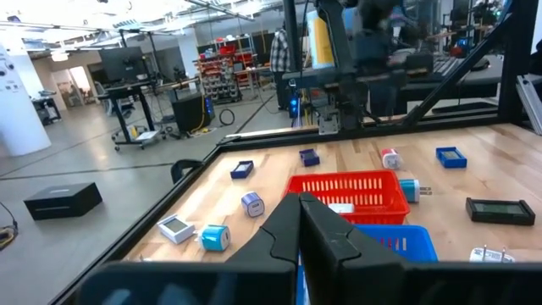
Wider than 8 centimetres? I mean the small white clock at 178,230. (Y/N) N
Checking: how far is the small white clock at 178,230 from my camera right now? Roughly 42.1 centimetres
